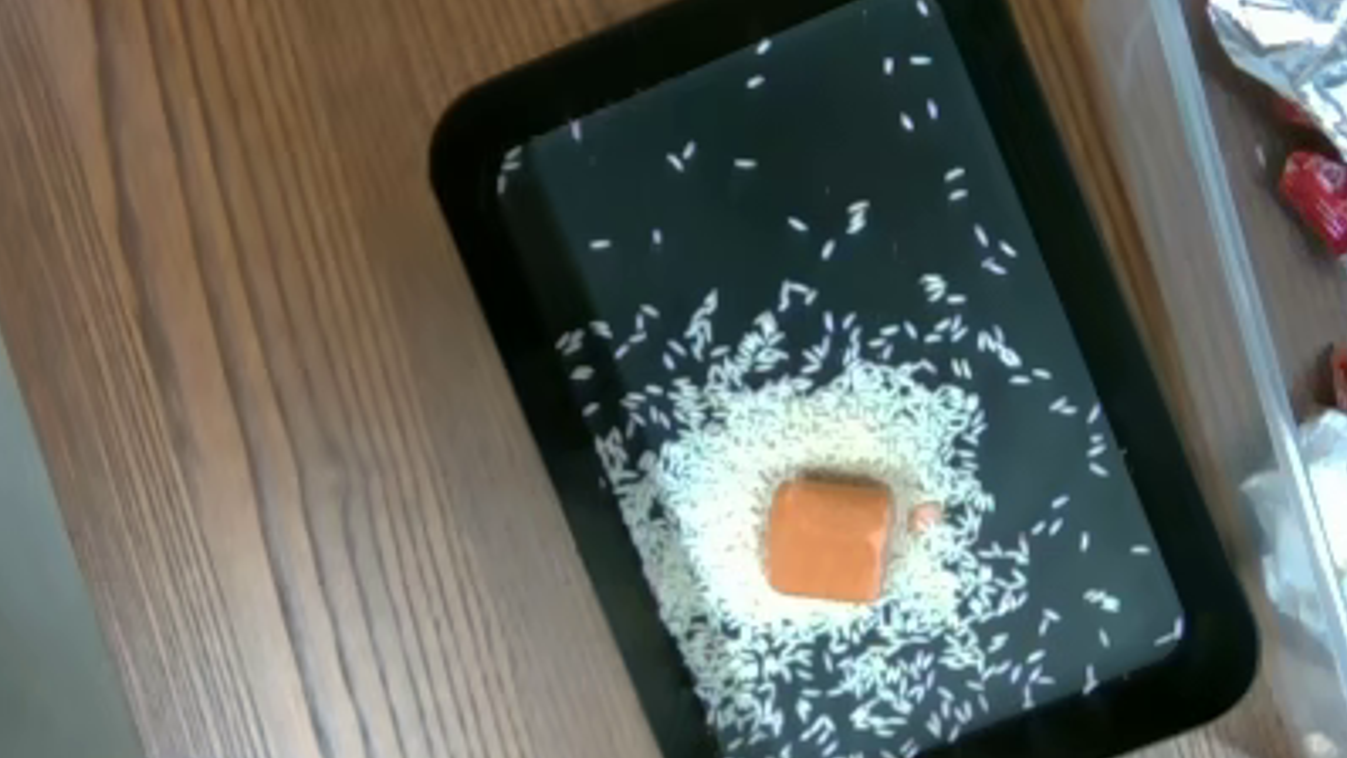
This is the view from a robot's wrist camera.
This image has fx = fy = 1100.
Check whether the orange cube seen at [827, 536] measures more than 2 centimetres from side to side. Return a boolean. True
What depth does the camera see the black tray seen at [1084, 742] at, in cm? 37.2
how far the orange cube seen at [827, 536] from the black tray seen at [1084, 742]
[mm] 115
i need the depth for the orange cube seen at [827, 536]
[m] 0.356
